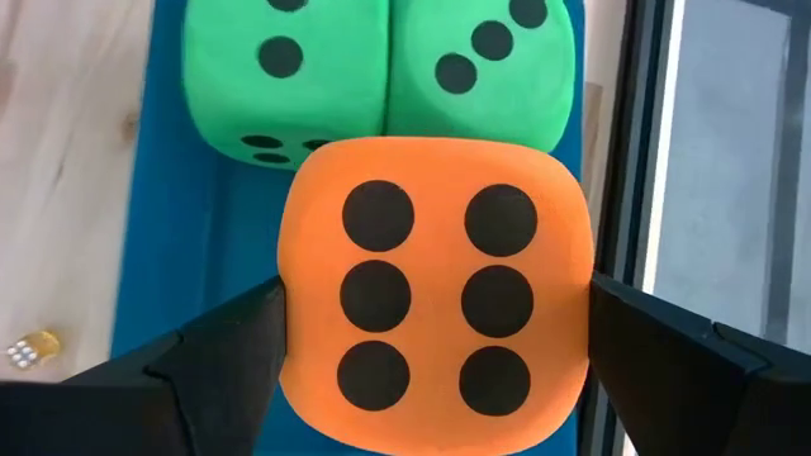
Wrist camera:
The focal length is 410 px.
[request] To aim at the orange-red die located at (435, 238), where should the TCP go, across and up or down?
[reply] Left by 0.3cm; up by 1.8cm.
[request] To aim at the green die located at (285, 57), where should the TCP go, across and up or down?
[reply] Left by 5.5cm; up by 6.0cm.
[request] To aim at the teal dice located at (313, 71), where should the TCP go, across and up or down?
[reply] Left by 4.5cm; up by 5.5cm.
